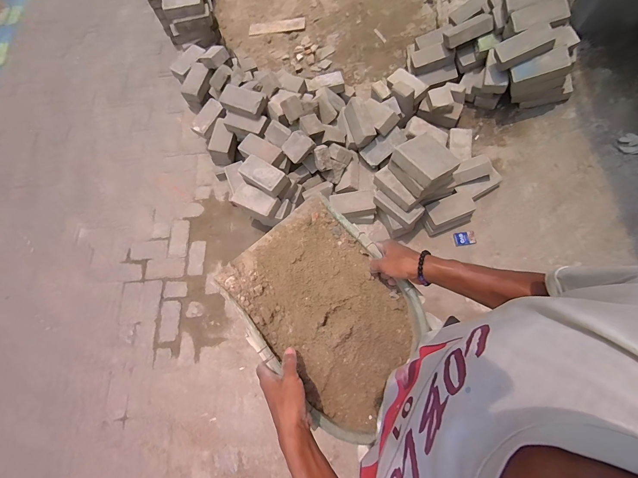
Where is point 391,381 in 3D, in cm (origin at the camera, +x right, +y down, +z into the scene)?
(10.1, 19.9, 43.0)

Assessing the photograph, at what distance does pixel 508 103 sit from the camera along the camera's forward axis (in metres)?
1.468

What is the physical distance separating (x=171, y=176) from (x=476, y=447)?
5.898 ft

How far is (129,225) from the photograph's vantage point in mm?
1611

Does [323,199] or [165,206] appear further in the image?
[165,206]

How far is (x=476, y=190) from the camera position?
1410 mm

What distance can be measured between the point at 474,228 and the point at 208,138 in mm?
1357

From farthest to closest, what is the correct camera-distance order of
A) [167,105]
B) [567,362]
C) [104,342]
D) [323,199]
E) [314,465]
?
[167,105]
[104,342]
[323,199]
[314,465]
[567,362]

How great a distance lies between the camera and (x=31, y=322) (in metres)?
1.489

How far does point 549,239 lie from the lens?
1268 mm

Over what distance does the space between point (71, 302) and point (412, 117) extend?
1.898 meters

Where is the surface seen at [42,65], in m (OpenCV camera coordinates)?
(-1.758, -1.108, 1.962)

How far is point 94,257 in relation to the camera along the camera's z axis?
156.5cm

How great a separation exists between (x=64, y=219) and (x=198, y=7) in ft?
4.343

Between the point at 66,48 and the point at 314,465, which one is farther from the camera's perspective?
the point at 66,48

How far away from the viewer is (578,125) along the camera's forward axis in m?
1.386

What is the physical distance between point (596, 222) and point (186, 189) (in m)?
1.873

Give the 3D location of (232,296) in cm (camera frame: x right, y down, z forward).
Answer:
(-15.2, 10.1, 54.1)

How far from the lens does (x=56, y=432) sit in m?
1.319

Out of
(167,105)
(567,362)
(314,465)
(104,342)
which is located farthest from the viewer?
(167,105)

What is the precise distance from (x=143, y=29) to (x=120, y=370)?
2084 millimetres

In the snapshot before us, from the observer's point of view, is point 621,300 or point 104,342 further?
point 104,342

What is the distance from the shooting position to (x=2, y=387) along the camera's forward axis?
1387 mm
